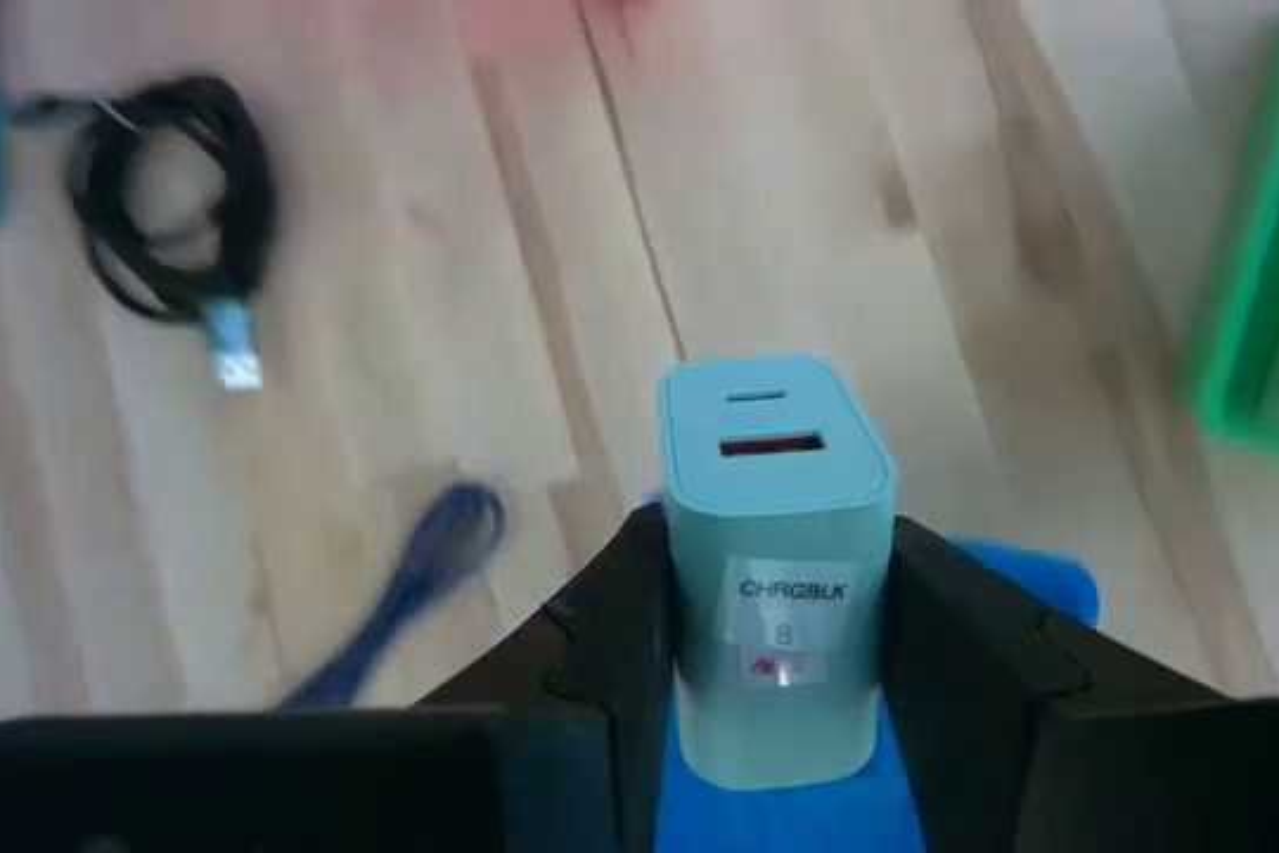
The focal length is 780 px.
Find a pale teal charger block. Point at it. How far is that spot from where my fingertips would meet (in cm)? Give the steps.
Where the fingertips would meet: at (786, 556), depth ≈ 10.9 cm
Pale teal charger block: at (773, 512), depth ≈ 8.1 cm
Forward = object depth - fingertip depth = 8.1 - 10.9 = -2.8 cm
Right of the fingertips ≈ -0.4 cm
Down from the fingertips ≈ -0.9 cm
Straight-line distance = √(forward² + right² + down²) = √((-2.8)² + (-0.4)² + (-0.9)²) = 3.0 cm
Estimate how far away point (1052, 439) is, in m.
0.236
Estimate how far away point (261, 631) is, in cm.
28.7
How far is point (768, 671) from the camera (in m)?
0.089
